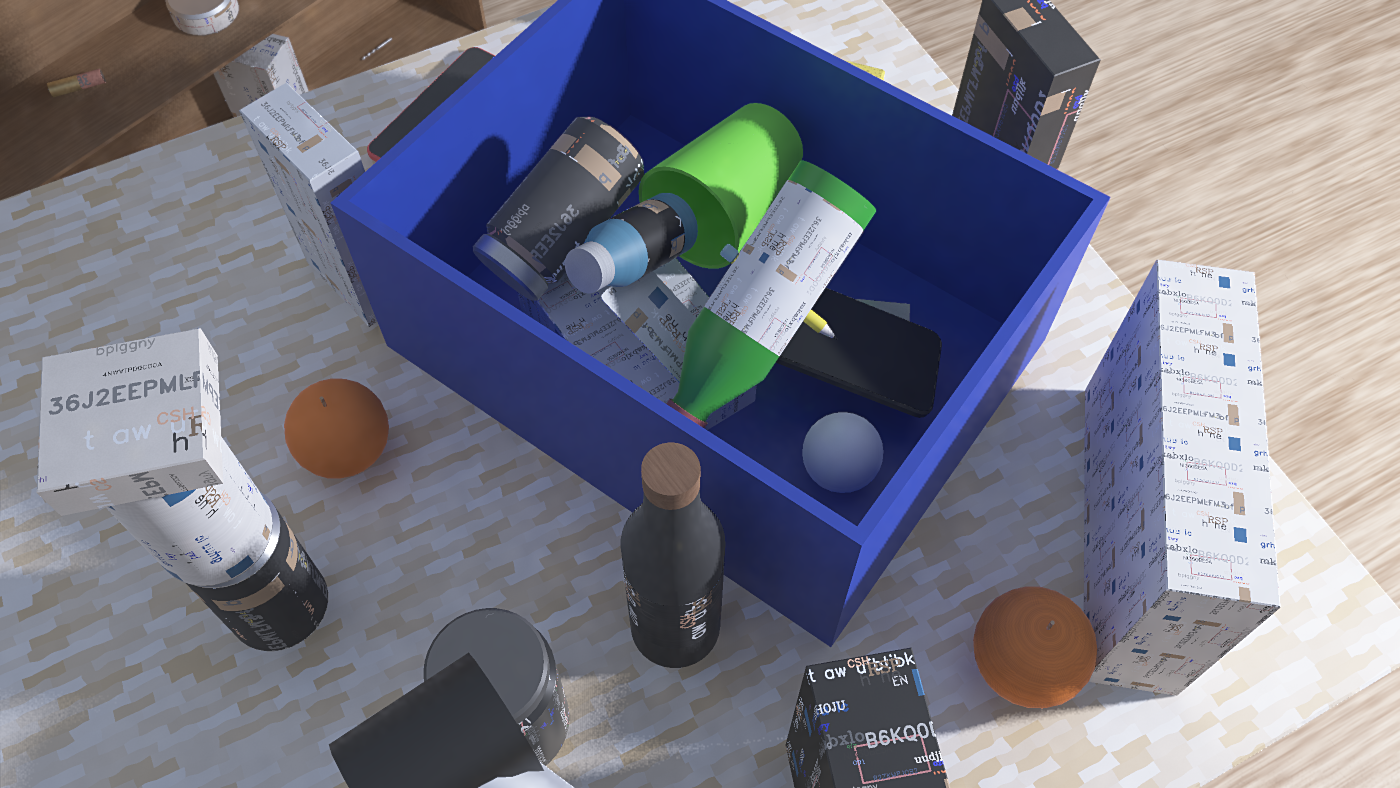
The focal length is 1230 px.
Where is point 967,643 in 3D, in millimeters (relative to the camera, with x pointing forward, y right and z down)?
(818, 178, 166)

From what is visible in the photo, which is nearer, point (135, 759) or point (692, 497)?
point (692, 497)

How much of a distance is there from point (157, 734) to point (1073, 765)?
1.908ft

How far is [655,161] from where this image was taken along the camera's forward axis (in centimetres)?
102.1

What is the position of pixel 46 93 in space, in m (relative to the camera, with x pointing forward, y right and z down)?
(1.562, -0.829, -0.381)

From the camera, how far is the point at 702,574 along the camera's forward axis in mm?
688

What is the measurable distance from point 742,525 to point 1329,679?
405 millimetres

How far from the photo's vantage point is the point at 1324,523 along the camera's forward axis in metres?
0.86

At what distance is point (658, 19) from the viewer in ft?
3.05

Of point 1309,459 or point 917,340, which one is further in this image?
point 1309,459

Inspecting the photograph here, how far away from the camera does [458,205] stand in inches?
35.31

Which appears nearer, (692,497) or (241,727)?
(692,497)

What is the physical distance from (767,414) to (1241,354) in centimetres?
32.2

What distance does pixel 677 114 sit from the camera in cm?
100.5

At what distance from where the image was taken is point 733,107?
37.49 inches

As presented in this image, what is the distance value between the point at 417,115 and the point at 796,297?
1.424 feet

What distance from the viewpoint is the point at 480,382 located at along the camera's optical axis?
0.86m

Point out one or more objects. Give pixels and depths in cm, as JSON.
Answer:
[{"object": "jar", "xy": [559, 206], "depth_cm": 83.1}]
